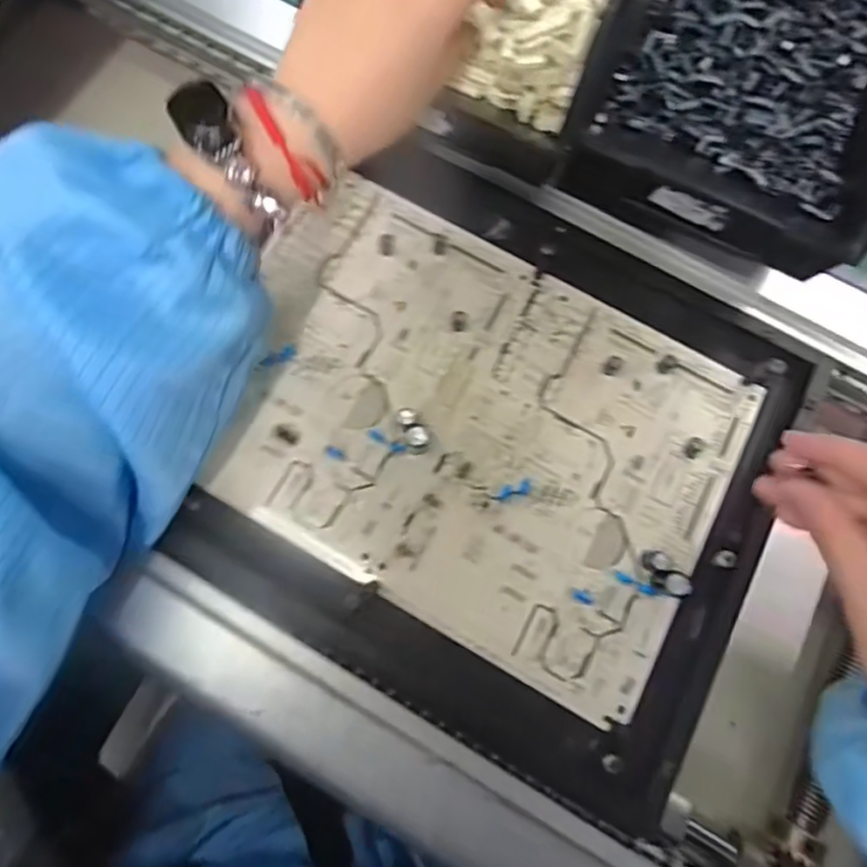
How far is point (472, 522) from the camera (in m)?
0.331
